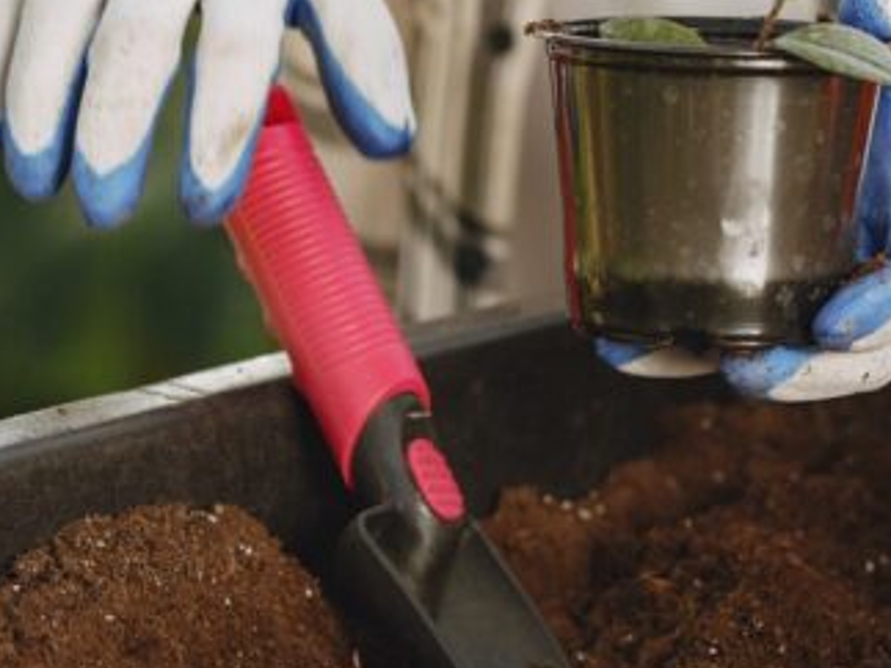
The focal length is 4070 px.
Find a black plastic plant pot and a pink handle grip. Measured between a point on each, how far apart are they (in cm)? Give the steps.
Black plastic plant pot: pixel (704, 186), depth: about 128.5 cm
Pink handle grip: pixel (318, 285), depth: about 139.1 cm
Gap across the image: about 14.1 cm
Depth gap = 139.1 - 128.5 = 10.6 cm
Total distance = sqrt(gap across the image^2 + depth gap^2) = sqrt(14.1^2 + 10.6^2) = 17.6 cm
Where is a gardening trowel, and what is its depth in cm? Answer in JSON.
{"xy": [382, 440], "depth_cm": 138.0}
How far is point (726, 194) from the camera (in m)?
1.287
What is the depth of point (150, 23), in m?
1.294
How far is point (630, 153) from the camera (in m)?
1.287
